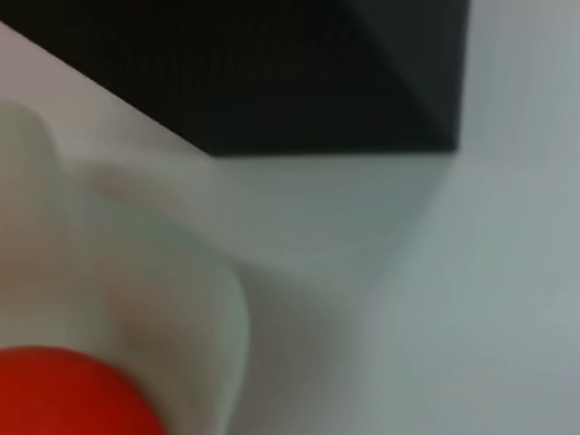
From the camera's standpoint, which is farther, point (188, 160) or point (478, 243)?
point (188, 160)

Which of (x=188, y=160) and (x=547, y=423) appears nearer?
(x=547, y=423)

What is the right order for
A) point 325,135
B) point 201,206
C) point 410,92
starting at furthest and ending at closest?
point 201,206 > point 325,135 > point 410,92

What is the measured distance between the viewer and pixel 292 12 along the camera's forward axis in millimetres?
157

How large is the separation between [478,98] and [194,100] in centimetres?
7.4

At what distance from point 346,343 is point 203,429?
4.2 centimetres

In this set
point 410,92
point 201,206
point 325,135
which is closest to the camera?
point 410,92

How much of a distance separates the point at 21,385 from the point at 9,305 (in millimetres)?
45

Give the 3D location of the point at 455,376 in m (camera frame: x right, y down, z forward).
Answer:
(0.040, 0.038, 0.220)

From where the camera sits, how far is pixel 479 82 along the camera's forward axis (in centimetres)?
23.4

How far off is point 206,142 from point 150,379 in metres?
0.064

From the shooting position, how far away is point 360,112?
8.03 inches

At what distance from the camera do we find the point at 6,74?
0.979 feet

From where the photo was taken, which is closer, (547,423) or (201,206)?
(547,423)

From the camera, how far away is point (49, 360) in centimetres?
23.1

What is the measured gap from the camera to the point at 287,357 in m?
0.238

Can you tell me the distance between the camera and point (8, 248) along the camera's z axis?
24.8 cm

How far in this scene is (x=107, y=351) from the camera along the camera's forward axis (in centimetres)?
24.7

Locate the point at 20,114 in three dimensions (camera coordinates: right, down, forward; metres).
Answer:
(-0.066, -0.025, 0.226)

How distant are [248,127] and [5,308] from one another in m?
0.093

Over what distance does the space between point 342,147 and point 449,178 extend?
0.028 metres

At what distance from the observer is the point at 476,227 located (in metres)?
0.226

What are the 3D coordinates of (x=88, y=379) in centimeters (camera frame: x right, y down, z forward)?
(-5.0, 4.0, 22.8)
